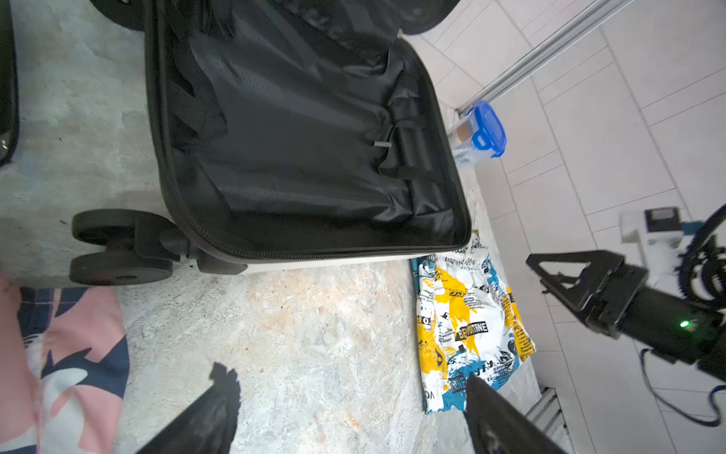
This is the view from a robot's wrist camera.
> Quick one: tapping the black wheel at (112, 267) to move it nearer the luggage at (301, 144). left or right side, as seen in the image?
left
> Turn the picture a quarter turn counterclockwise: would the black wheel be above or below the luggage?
below
